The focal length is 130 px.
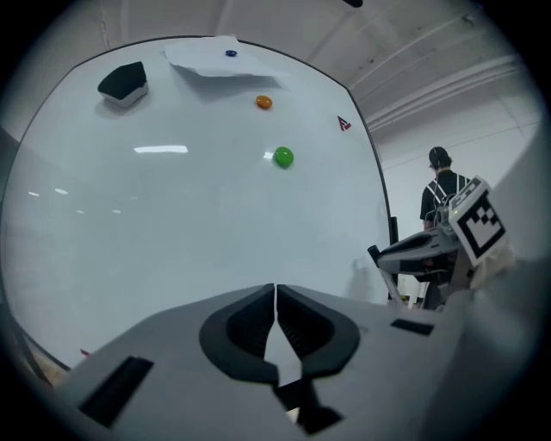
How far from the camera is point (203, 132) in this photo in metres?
0.144

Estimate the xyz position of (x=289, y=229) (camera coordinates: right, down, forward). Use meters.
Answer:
(0.019, 0.012, 0.176)

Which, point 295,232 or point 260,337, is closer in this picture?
point 260,337

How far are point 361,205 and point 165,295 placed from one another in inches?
14.21

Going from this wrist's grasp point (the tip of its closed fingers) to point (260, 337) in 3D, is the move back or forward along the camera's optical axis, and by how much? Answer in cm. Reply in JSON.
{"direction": "back", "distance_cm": 3.0}

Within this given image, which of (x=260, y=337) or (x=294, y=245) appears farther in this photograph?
(x=294, y=245)

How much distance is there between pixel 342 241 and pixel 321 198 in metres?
0.086

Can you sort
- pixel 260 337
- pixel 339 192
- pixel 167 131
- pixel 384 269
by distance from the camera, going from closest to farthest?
1. pixel 260 337
2. pixel 167 131
3. pixel 384 269
4. pixel 339 192

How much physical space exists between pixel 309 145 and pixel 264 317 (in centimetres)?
25.8

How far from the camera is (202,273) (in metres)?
0.127

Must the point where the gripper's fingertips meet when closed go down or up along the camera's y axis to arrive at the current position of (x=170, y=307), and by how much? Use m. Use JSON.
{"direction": "down", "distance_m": 0.044}

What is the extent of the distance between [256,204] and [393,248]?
9.54 inches

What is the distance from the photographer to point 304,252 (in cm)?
18.1

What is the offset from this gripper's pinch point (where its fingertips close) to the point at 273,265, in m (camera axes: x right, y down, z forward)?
(-0.011, 0.004, 0.051)

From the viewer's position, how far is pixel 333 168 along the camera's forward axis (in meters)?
0.231

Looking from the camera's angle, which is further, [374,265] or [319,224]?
[374,265]

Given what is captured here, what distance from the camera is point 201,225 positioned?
133mm

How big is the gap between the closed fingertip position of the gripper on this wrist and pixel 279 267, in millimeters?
54

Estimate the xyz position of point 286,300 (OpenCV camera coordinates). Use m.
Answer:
(0.008, 0.061, 0.090)

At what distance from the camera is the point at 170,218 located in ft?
0.394

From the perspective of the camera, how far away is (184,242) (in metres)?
0.124

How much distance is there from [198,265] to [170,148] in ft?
0.488

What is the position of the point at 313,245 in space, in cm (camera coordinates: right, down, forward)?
(5.8, 3.8, 18.9)

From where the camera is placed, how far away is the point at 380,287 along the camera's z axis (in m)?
0.265

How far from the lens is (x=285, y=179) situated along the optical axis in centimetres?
18.3

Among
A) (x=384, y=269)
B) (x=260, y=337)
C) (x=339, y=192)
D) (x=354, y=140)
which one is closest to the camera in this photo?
(x=260, y=337)

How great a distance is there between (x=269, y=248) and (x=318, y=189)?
12.7 centimetres
